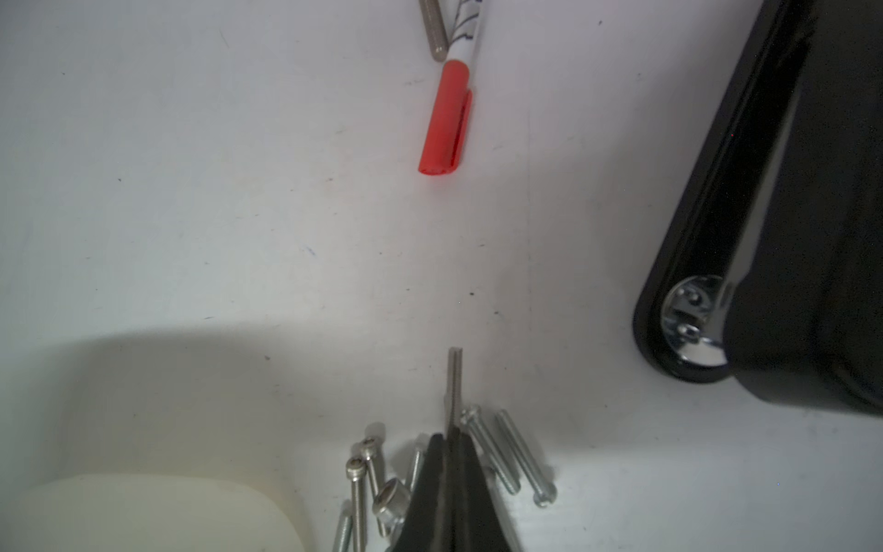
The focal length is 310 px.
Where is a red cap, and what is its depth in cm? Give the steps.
Pixel: (446, 133)
Endpoints: (436, 174), (463, 63)
Size in the image = sqrt((463 - 436)**2 + (174 - 63)**2) = 114 px
Physical size ~ 4.3 cm
Depth = focal length * physical size / size in the image = 310 * 4.3 / 114 = 11.7 cm
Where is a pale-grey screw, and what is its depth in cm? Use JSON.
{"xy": [357, 468], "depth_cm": 12.3}
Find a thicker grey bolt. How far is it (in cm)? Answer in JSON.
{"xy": [473, 422], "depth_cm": 12.0}
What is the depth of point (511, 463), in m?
0.120
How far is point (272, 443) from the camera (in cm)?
13.3
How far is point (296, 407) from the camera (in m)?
0.133
